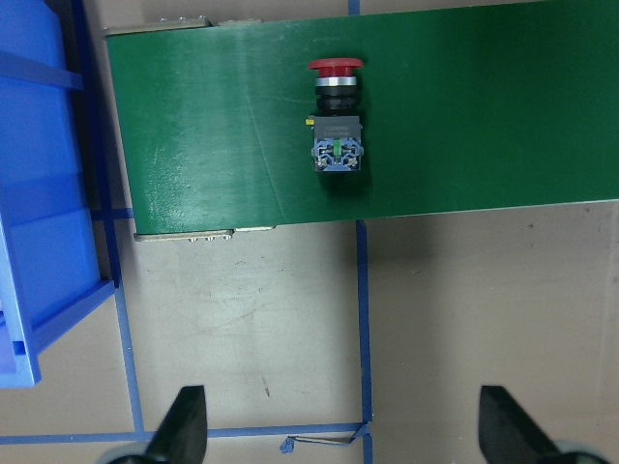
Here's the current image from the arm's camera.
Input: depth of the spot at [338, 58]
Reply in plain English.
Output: The spot at [338, 58] sits 0.325 meters from the camera.
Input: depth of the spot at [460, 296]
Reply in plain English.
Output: The spot at [460, 296] sits 0.442 meters from the camera.
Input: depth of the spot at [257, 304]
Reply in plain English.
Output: The spot at [257, 304] sits 0.446 meters from the camera.
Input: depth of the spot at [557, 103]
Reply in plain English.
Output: The spot at [557, 103] sits 0.338 meters from the camera.
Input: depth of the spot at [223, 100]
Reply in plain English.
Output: The spot at [223, 100] sits 0.340 meters from the camera.
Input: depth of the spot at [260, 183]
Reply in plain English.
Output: The spot at [260, 183] sits 0.352 meters from the camera.
